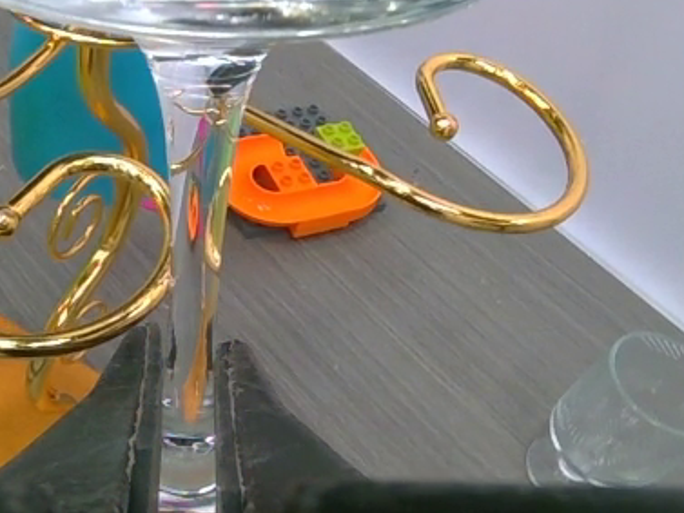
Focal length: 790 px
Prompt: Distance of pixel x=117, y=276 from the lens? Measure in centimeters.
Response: The depth is 53.7 cm.

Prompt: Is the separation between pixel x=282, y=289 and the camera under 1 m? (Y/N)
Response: Y

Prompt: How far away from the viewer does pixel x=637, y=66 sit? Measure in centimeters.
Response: About 63.6 cm.

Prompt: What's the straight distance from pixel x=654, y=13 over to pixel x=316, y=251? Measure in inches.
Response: Around 11.7 in, point to point.

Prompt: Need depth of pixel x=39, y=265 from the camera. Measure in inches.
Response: The depth is 20.6 in.

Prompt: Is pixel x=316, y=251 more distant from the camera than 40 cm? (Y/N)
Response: Y

